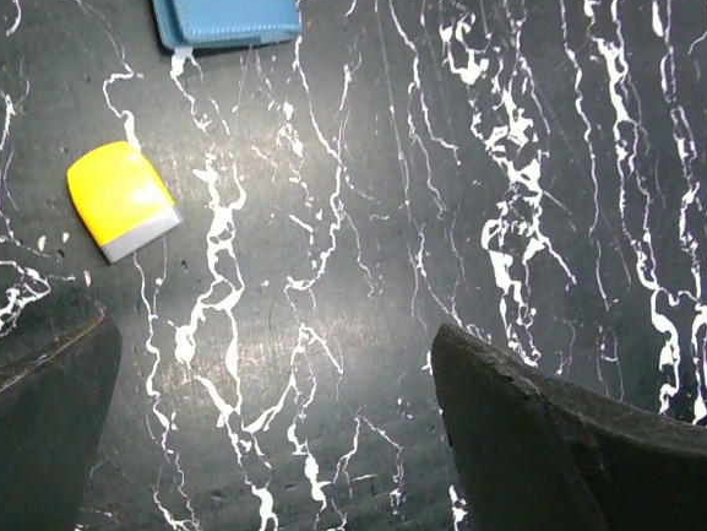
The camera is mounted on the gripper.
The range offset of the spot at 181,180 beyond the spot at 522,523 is 7.3in.
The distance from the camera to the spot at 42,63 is 9.8in.
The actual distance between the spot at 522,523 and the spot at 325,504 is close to 10.1in.
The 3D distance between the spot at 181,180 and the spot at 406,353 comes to 7.0in.
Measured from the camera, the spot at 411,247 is 13.7in away.
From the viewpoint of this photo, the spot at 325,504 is 12.9in away.
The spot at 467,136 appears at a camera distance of 14.4in.
